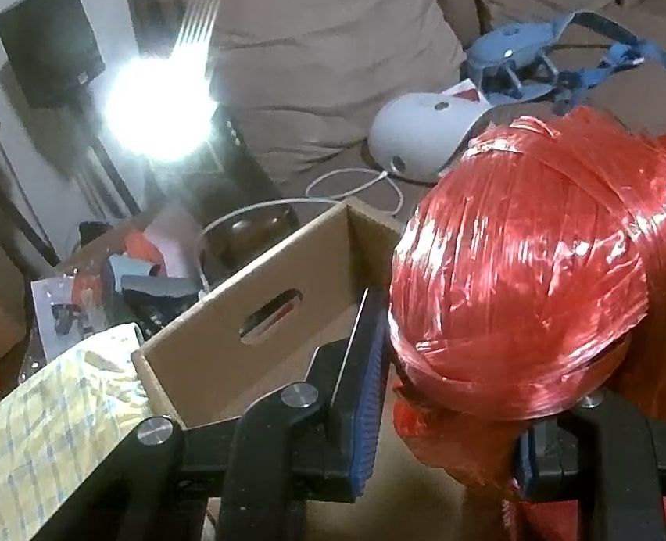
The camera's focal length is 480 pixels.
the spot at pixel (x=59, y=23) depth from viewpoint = 752 millimetres
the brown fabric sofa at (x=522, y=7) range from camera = 992 millimetres
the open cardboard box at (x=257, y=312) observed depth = 442 millimetres
